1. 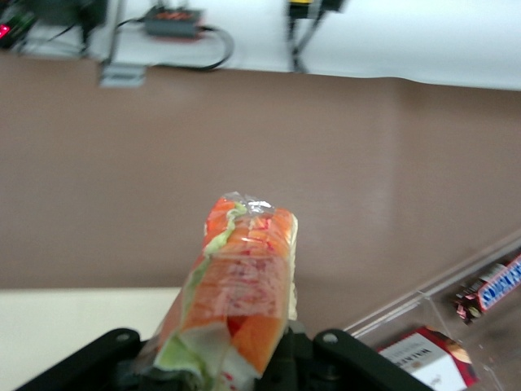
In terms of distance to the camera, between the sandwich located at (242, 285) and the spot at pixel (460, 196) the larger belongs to the spot at pixel (460, 196).
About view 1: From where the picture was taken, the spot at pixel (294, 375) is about 8.0 cm away.
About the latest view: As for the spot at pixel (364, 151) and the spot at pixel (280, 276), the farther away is the spot at pixel (364, 151).
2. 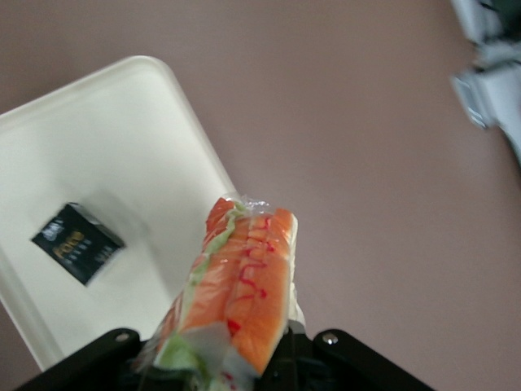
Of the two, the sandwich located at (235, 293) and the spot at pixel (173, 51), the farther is the spot at pixel (173, 51).
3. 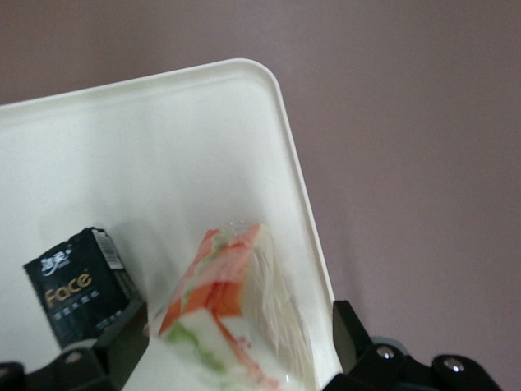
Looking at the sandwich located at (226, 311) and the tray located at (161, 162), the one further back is the tray.
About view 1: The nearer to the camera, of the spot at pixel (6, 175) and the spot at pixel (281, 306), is the spot at pixel (281, 306).
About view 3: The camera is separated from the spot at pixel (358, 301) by 24.8 cm.
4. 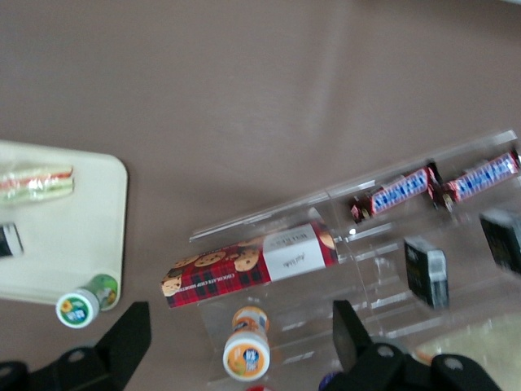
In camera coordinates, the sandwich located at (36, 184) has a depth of 51.0 cm.
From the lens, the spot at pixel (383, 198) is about 46.2 cm away.
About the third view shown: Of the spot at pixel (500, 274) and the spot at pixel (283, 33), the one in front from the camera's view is the spot at pixel (500, 274).
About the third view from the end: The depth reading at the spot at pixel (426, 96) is 43.7 cm.
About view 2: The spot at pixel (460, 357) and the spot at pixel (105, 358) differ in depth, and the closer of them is the spot at pixel (105, 358).
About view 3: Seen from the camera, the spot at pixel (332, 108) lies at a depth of 28.2 cm.
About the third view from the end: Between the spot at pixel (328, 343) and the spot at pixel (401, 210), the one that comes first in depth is the spot at pixel (328, 343).
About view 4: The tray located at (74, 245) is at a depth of 52.9 cm.
